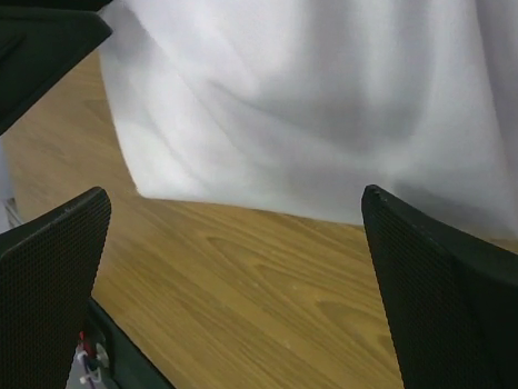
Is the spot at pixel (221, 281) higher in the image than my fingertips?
No.
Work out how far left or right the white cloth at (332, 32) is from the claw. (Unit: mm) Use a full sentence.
Measured left/right from the fingertips, the white cloth at (332, 32) sits 32 mm right.
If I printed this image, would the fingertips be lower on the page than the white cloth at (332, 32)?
Yes.
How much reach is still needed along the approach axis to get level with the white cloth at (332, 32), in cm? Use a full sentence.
The gripper's remaining advance to be level with the white cloth at (332, 32) is 3.3 cm.
